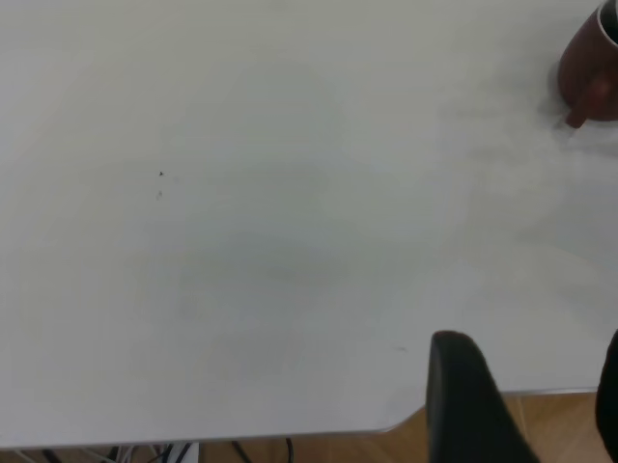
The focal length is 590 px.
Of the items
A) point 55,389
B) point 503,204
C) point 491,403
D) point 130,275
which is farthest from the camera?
point 503,204

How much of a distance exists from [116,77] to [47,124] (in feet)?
0.263

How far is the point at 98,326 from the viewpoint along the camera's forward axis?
1.591ft

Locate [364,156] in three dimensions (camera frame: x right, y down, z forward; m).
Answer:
(0.046, -0.077, 0.557)

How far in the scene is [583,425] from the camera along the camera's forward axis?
4.779 feet

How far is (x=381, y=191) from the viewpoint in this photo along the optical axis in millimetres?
542

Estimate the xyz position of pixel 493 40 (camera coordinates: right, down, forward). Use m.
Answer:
(0.185, -0.207, 0.619)

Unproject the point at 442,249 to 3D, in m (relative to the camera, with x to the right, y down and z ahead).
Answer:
(0.112, 0.009, 0.519)

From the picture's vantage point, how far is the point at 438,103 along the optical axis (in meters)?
0.585

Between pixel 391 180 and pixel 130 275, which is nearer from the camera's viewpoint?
pixel 130 275

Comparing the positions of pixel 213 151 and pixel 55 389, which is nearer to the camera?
pixel 55 389

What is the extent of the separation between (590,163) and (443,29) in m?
0.204

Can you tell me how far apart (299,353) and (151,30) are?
1.220 ft

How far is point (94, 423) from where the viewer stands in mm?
454

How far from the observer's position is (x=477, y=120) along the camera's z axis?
0.577 meters

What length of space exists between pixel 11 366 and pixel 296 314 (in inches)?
8.98

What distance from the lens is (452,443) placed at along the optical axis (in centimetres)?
8.1

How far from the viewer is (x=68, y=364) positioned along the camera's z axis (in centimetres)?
47.2

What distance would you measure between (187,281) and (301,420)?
0.150 m

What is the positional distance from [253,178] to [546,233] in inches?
10.51

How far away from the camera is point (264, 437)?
0.456 m

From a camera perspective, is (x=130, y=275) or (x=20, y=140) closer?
(x=130, y=275)

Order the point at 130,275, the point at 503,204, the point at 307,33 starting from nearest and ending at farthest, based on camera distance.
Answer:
the point at 130,275 < the point at 503,204 < the point at 307,33
